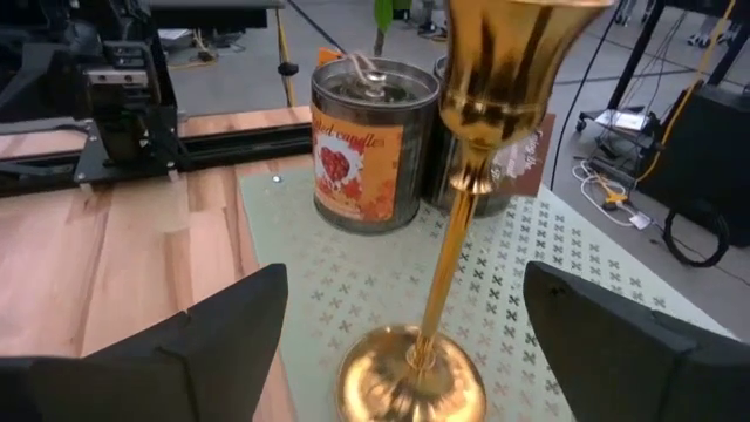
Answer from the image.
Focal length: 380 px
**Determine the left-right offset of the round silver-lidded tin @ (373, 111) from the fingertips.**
1.0 cm to the left.

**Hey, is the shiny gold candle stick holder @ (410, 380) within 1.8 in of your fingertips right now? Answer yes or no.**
No.

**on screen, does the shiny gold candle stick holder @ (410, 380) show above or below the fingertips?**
Below.

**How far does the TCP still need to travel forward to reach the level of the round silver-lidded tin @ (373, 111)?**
11.1 cm.

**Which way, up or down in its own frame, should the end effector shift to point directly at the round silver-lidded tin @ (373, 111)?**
Up.

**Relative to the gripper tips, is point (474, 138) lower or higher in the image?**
Higher.

